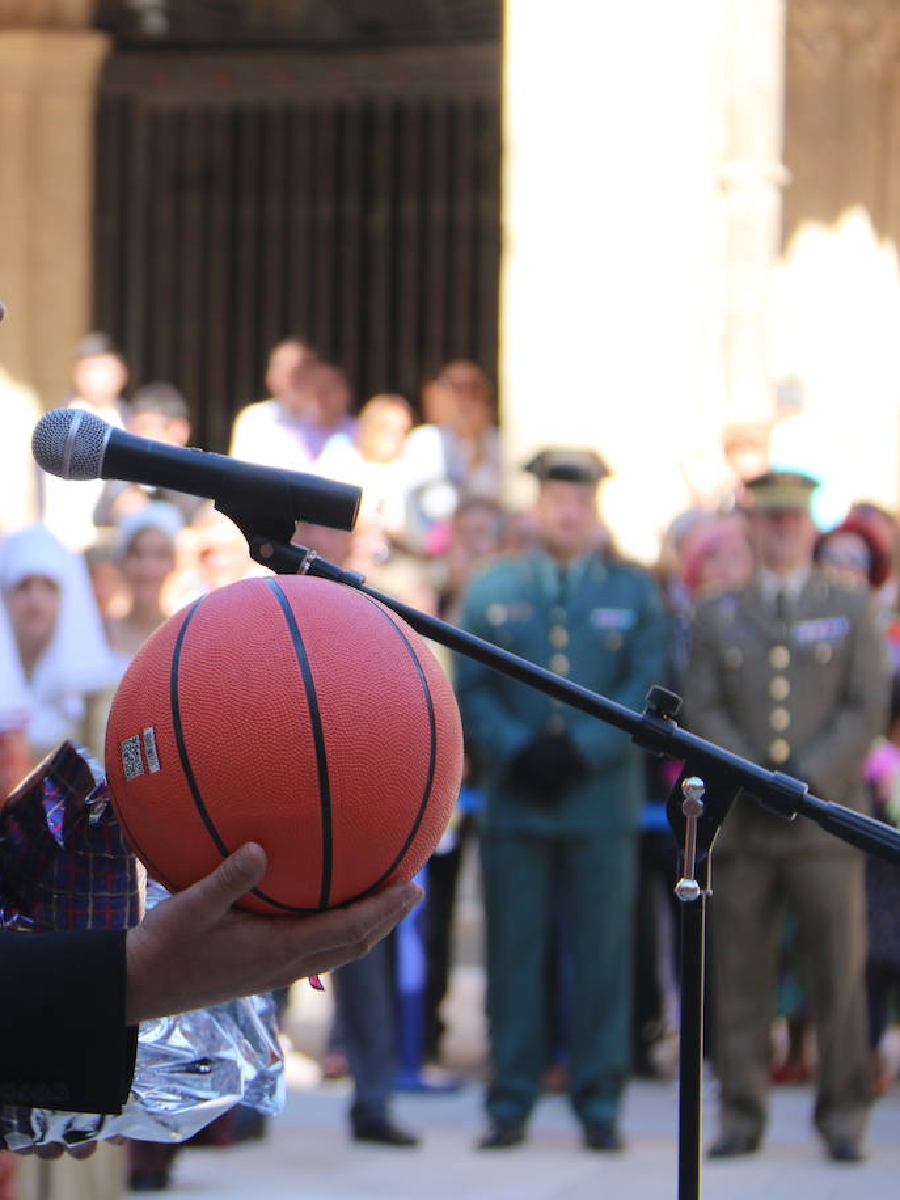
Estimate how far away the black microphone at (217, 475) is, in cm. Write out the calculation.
Edges: (31, 438), (361, 498)
Real size across the line of sight ≈ 35.7 cm
Size in pixels = √((361 - 31)² + (498 - 438)²) = 335 px
Focal length ≈ 4630 px
Distance from the camera = focal length · real size / size in pixels = 4630 · 35.7 / 335 = 493.4 cm
